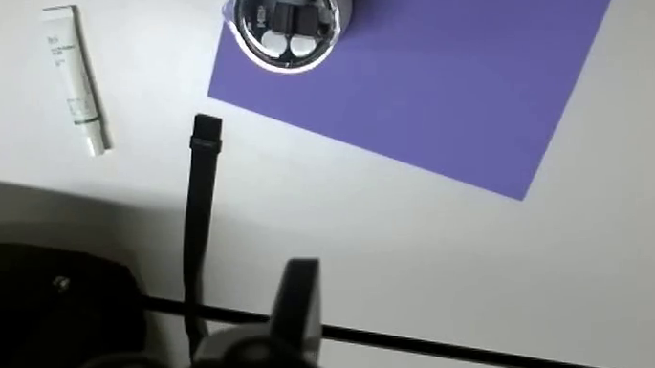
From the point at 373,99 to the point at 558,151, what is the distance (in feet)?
0.610

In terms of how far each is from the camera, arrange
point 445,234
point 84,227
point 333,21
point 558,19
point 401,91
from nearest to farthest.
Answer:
point 333,21 → point 558,19 → point 401,91 → point 445,234 → point 84,227

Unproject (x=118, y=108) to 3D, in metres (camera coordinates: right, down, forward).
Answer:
(-0.205, -0.074, 0.712)

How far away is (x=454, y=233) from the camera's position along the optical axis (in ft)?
2.335

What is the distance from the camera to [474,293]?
28.88 inches

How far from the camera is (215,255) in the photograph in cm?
75.8

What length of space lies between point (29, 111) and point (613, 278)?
24.26 inches

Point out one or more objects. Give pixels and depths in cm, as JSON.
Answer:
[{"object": "cup", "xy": [338, 19], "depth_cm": 55.2}, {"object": "sheet", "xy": [471, 42], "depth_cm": 64.1}]

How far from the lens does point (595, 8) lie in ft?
2.016

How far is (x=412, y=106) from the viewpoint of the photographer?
0.670m

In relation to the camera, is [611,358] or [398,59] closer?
[398,59]

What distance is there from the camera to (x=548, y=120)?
65.6cm

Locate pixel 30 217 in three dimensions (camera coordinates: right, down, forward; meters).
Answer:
(-0.314, 0.036, 0.772)

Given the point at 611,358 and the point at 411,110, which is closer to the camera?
the point at 411,110

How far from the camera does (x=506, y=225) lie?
0.700 meters

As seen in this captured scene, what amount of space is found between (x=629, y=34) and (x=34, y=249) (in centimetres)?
62.2

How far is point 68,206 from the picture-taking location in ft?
2.496

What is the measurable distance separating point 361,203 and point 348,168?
3.9 centimetres
